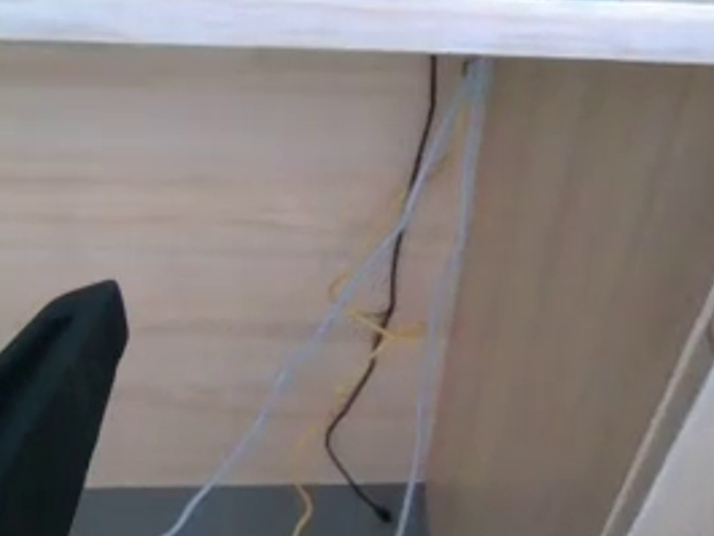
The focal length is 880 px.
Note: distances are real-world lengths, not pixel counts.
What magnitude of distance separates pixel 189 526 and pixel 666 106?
911 mm

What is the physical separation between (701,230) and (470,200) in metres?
0.50

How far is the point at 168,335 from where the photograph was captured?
100.0 cm

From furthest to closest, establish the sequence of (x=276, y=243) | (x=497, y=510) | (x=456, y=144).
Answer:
(x=276, y=243) > (x=456, y=144) > (x=497, y=510)

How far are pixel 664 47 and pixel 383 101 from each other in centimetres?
56.1

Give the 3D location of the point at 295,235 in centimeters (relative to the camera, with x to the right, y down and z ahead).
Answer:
(-6.2, -2.9, 90.8)

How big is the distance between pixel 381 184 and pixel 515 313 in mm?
244

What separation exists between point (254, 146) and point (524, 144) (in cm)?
28.1

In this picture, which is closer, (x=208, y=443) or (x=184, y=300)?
(x=184, y=300)

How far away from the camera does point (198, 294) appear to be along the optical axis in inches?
37.76

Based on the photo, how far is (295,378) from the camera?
3.459 feet

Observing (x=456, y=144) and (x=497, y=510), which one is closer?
(x=497, y=510)

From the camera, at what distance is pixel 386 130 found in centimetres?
82.6

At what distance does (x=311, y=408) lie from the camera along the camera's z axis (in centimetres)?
109.0

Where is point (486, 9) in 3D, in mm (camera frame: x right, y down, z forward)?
(35, -69, 243)

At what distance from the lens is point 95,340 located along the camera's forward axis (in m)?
0.12

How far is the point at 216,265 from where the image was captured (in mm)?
930

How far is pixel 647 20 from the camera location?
0.811ft

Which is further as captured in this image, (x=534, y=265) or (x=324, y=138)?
(x=324, y=138)

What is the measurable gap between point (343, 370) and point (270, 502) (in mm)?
241

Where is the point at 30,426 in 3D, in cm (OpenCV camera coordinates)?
(-3.6, 1.8, 9.9)

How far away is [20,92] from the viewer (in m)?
0.79

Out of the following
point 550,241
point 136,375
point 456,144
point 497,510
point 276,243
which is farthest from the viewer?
point 136,375
